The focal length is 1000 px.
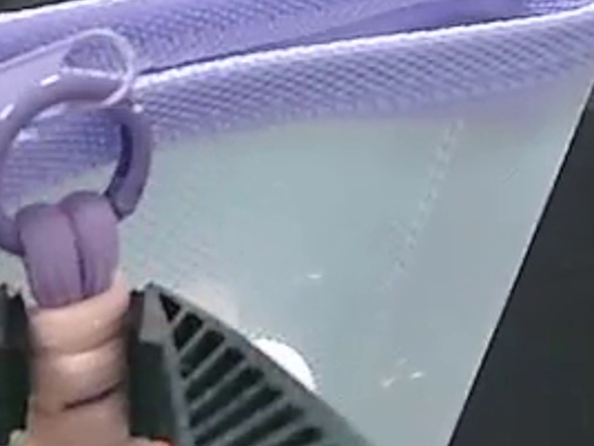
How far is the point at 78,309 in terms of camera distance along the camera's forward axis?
0.122m

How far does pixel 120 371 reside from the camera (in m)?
0.125

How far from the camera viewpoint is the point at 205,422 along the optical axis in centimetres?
10.6

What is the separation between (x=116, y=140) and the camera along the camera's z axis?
13.4 cm

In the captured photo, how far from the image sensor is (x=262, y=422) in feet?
0.346

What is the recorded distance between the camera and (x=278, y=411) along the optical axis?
107mm

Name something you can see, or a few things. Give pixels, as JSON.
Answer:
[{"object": "zipper ring", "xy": [65, 140]}, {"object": "pinkish pull cord", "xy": [87, 376]}]

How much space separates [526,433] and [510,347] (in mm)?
34

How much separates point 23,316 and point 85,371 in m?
0.010

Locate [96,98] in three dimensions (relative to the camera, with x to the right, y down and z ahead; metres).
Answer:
(-0.026, -0.016, 0.130)

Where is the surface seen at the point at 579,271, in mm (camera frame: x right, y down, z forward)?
(100, 17, 385)

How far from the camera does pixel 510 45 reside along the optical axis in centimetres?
15.3

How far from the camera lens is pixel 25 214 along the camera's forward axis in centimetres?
12.3
